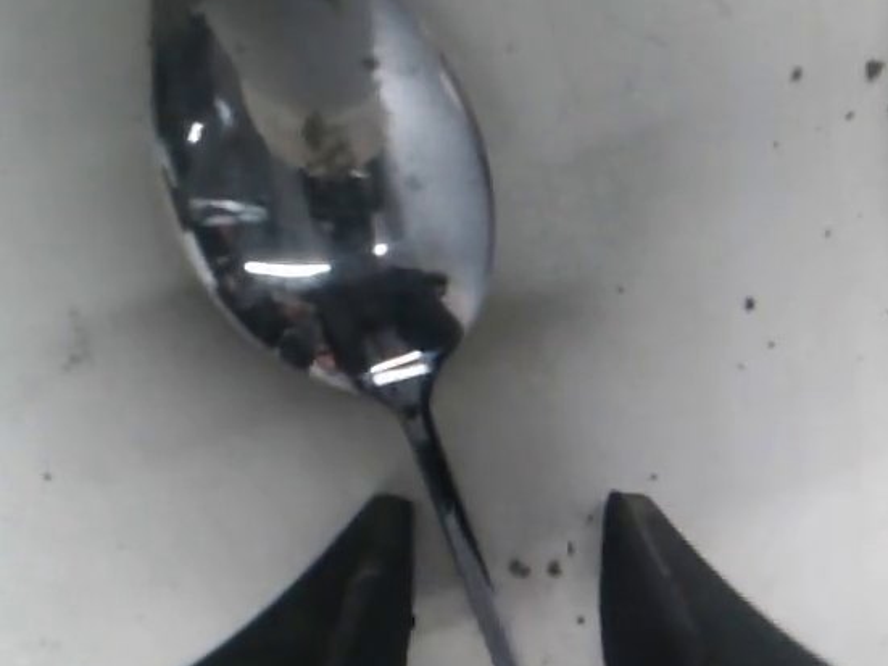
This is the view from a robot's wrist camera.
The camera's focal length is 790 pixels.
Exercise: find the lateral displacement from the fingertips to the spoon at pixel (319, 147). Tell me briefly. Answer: Approximately 2.2 centimetres left.
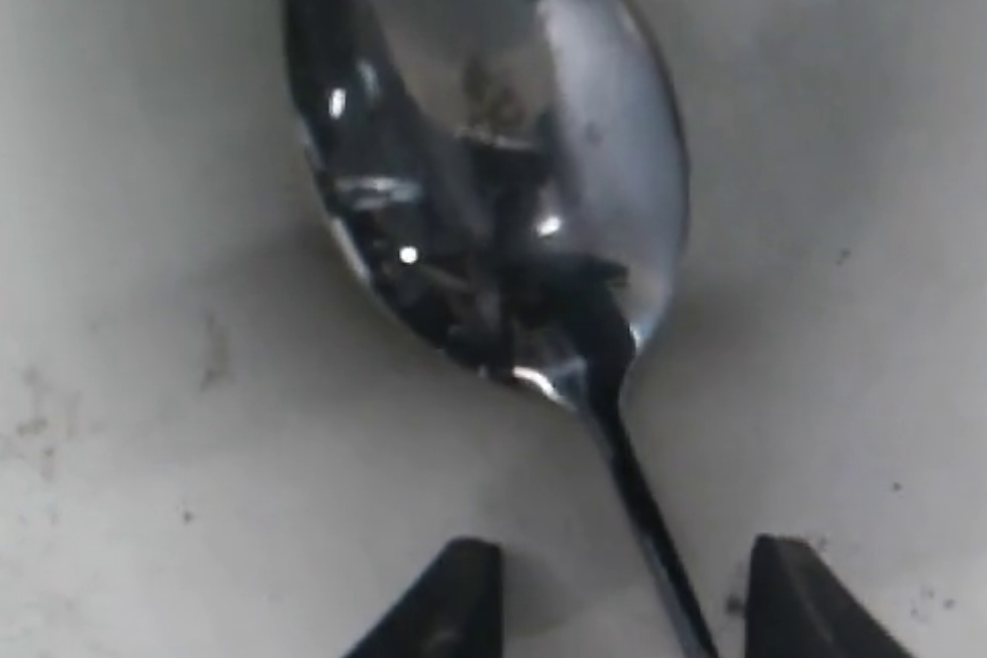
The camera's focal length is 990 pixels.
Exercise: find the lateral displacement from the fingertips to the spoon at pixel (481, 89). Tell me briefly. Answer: Approximately 1.5 centimetres left.
